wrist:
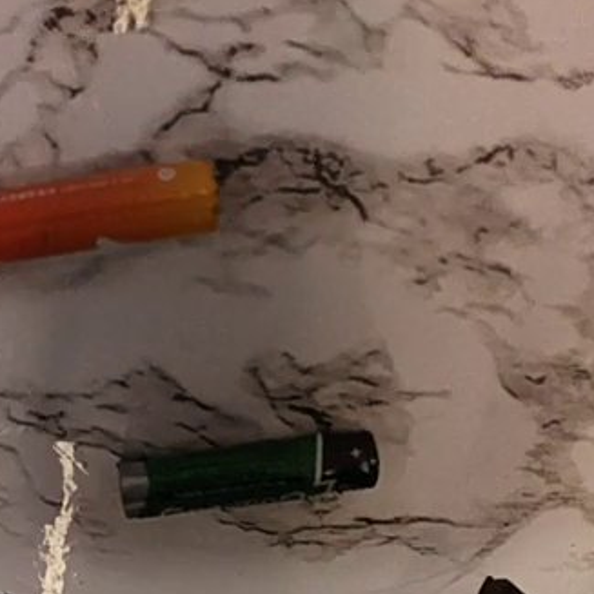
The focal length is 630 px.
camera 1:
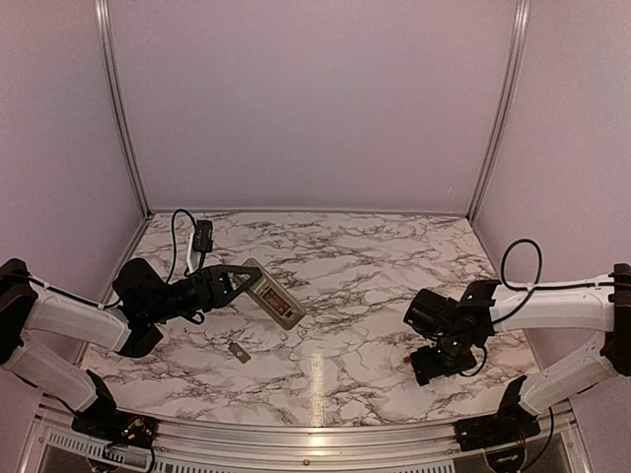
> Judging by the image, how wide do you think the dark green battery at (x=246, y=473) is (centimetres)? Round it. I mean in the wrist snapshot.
1 cm
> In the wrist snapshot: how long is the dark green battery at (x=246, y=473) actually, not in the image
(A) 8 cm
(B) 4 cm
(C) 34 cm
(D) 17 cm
(B)
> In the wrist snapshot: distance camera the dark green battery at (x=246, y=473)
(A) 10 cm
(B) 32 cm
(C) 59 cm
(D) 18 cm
(A)
